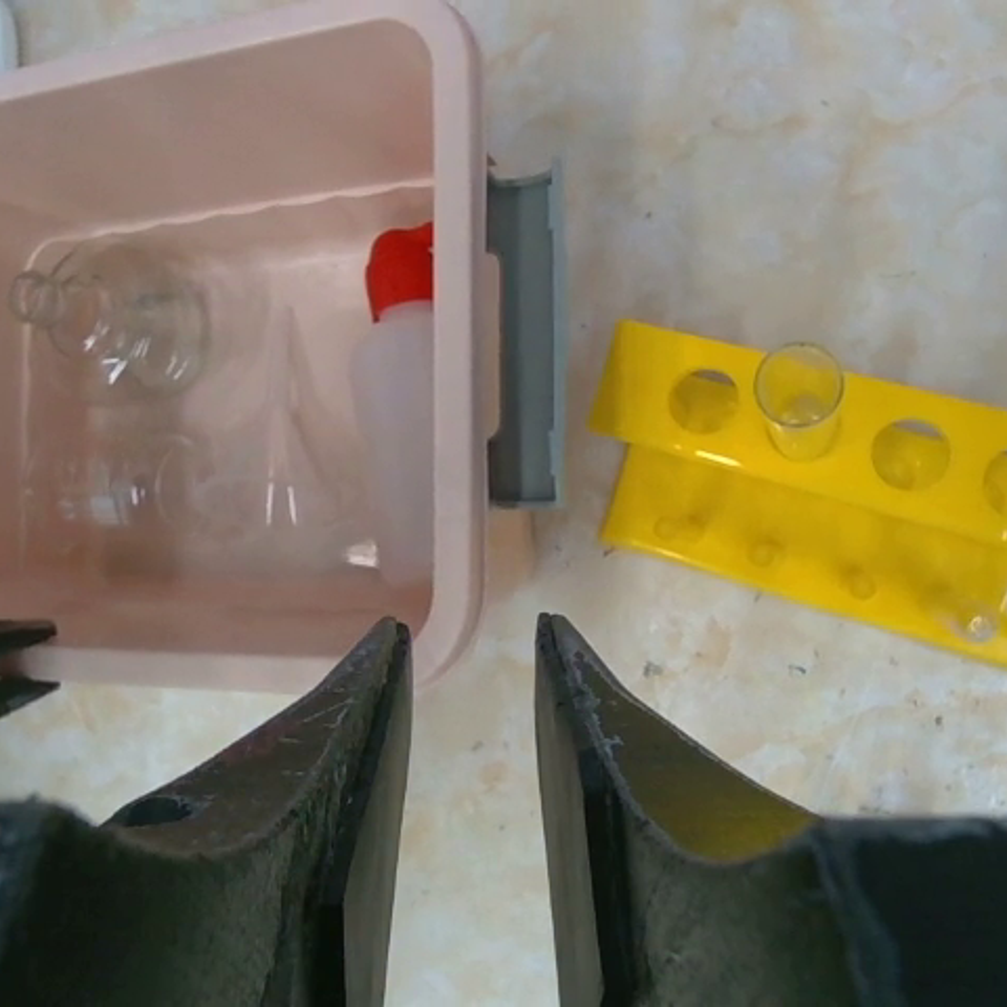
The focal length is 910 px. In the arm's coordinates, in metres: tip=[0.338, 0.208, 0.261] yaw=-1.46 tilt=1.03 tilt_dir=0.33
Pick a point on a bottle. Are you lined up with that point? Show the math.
Bottle: pixel (395, 355)
Where the gripper would land, going straight down: (680, 624)
Offset right in the picture ≈ -0.104 m
Offset up in the picture ≈ 0.108 m
Picture right, in the arm's axes = (cos(yaw), sin(yaw)) = (cos(-1.46), sin(-1.46)) = (0.111, -0.994)
Picture up, in the arm's axes = (-sin(yaw), cos(yaw)) = (0.994, 0.111)
Move = offset right * picture right + offset up * picture up = -0.104 * (0.111, -0.994) + 0.108 * (0.994, 0.111) = (0.096, 0.115) m
New position = tip + move = (0.338, 0.208) + (0.096, 0.115) = (0.434, 0.323) m
Length of the move = sqrt(0.096^2 + 0.115^2) = 0.150 m
Lined up (within 0.02 m)? 0.150 >= 0.02, so no
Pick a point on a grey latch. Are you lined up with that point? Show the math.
Grey latch: pixel (525, 221)
Where the gripper would land, going straight down: (680, 624)
Offset right in the picture ≈ -0.025 m
Offset up in the picture ≈ 0.120 m
Picture right, in the arm's axes = (cos(yaw), sin(yaw)) = (cos(-1.46), sin(-1.46)) = (0.111, -0.994)
Picture up, in the arm's axes = (-sin(yaw), cos(yaw)) = (0.994, 0.111)
Move = offset right * picture right + offset up * picture up = -0.025 * (0.111, -0.994) + 0.120 * (0.994, 0.111) = (0.117, 0.038) m
New position = tip + move = (0.338, 0.208) + (0.117, 0.038) = (0.455, 0.246) m
Length of the move = sqrt(0.117^2 + 0.038^2) = 0.123 m
Lined up (within 0.02 m)? 0.123 >= 0.02, so no
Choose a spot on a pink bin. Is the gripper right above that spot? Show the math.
Pink bin: pixel (271, 135)
Where the gripper would land, going straight down: (680, 624)
Offset right in the picture ≈ -0.134 m
Offset up in the picture ≈ 0.183 m
Picture right, in the arm's axes = (cos(yaw), sin(yaw)) = (cos(-1.46), sin(-1.46)) = (0.111, -0.994)
Picture up, in the arm's axes = (-sin(yaw), cos(yaw)) = (0.994, 0.111)
Move = offset right * picture right + offset up * picture up = -0.134 * (0.111, -0.994) + 0.183 * (0.994, 0.111) = (0.167, 0.154) m
New position = tip + move = (0.338, 0.208) + (0.167, 0.154) = (0.505, 0.362) m
Length of the move = sqrt(0.167^2 + 0.154^2) = 0.227 m
Lined up (within 0.02 m)? 0.227 >= 0.02, so no
